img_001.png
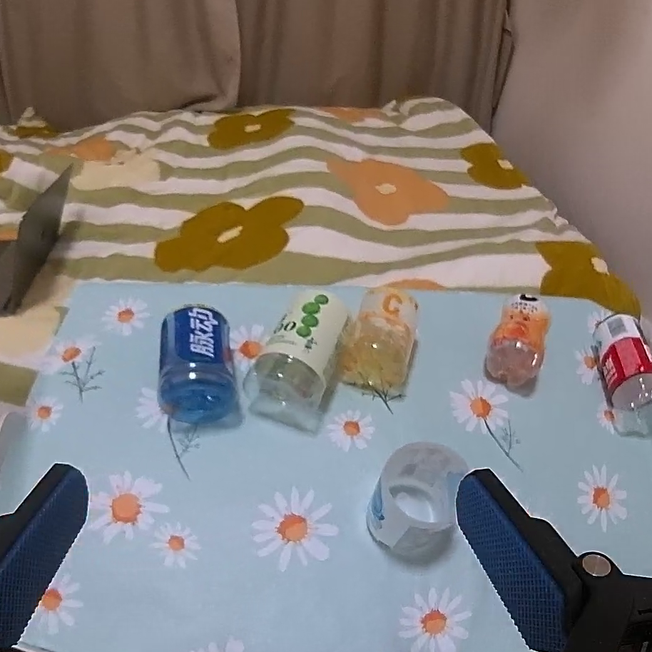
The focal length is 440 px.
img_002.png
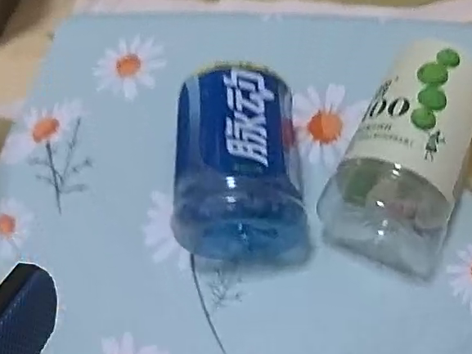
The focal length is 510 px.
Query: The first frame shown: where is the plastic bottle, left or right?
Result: left
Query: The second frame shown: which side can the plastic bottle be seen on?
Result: right
